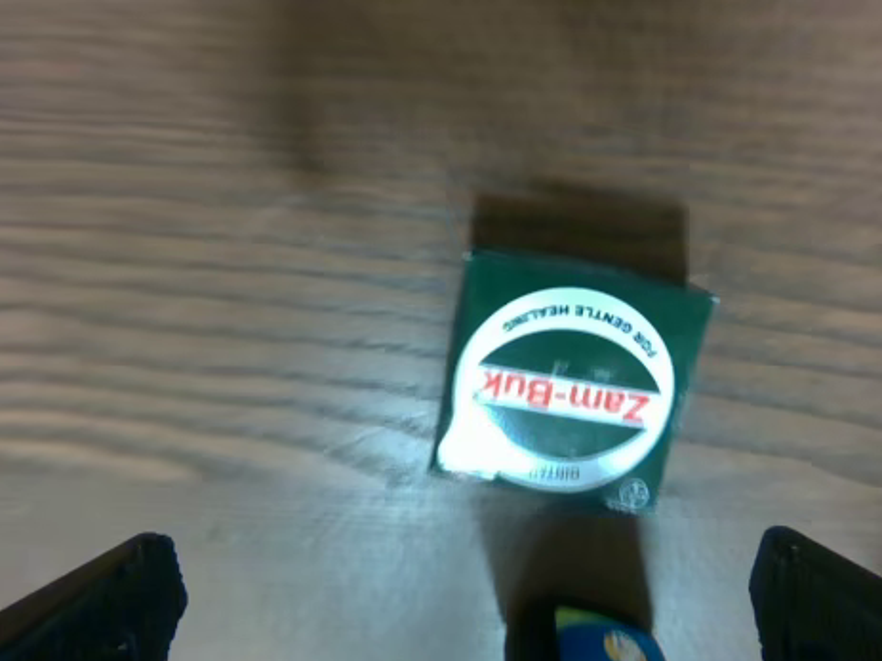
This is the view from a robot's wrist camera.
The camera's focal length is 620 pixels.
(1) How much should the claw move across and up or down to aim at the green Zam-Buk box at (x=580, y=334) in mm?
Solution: right 33 millimetres and up 6 millimetres
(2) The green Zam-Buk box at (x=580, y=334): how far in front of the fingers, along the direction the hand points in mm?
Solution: 69 millimetres
